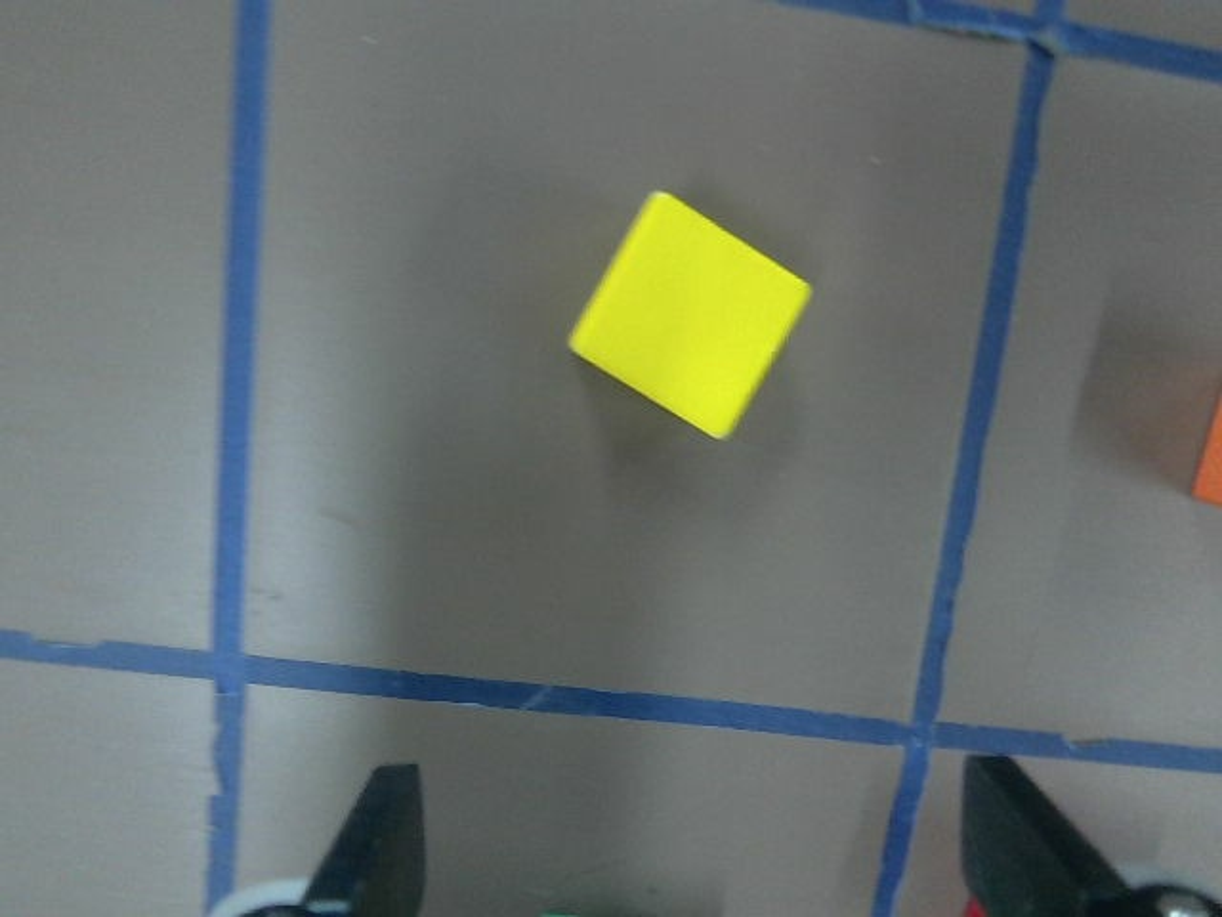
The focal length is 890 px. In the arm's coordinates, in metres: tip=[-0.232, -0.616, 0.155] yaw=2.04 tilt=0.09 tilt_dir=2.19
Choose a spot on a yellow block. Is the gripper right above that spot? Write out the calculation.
Yellow block: pixel (690, 316)
Where the gripper would land: (614, 573)
Offset right in the picture ~ 0.022 m
Offset up in the picture ~ 0.091 m
Picture right, in the arm's axes = (cos(yaw), sin(yaw)) = (cos(2.04), sin(2.04)) = (-0.452, 0.892)
Picture up, in the arm's axes = (-sin(yaw), cos(yaw)) = (-0.892, -0.452)
Move = offset right * picture right + offset up * picture up = 0.022 * (-0.452, 0.892) + 0.091 * (-0.892, -0.452) = (-0.091, -0.022) m
Goal = tip + move = (-0.232, -0.616) + (-0.091, -0.022) = (-0.323, -0.638) m
Distance to move = sqrt((-0.091)**2 + (-0.022)**2) = 0.094 m
Lined up (within 0.02 m)? 0.094 >= 0.02, so no
